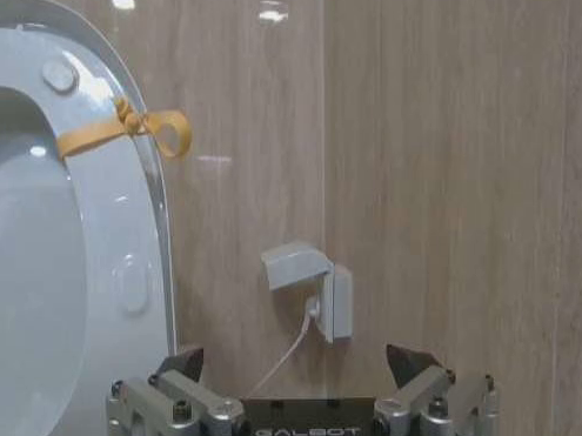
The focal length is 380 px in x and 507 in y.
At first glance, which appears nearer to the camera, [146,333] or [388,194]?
[146,333]

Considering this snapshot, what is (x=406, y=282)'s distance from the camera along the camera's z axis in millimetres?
504

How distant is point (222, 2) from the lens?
72.3 centimetres

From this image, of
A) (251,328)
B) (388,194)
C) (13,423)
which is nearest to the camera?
(13,423)

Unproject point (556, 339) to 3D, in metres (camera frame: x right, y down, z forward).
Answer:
(0.205, 0.070, 0.294)

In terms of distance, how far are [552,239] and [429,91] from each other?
0.203 metres

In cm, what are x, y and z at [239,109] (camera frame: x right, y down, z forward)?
(-9.8, -15.1, 71.5)

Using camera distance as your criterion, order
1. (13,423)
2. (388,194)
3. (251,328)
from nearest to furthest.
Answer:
(13,423) < (388,194) < (251,328)

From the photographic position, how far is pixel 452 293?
0.417 metres

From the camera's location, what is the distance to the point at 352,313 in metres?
0.641

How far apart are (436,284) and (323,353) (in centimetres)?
34.2

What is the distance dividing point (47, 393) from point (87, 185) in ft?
0.574

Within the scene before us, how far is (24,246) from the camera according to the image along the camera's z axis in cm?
40.5

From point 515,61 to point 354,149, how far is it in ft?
1.045

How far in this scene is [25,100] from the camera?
1.283 ft

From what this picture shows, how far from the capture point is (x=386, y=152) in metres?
0.550

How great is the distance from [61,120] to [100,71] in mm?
57

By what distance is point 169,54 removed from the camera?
2.246 ft

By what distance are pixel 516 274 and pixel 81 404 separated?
398mm

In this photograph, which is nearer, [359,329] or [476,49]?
[476,49]

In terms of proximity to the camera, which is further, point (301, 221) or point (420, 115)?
point (301, 221)

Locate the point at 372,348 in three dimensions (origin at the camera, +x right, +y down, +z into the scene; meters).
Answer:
(0.128, 0.156, 0.602)

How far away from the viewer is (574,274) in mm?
281
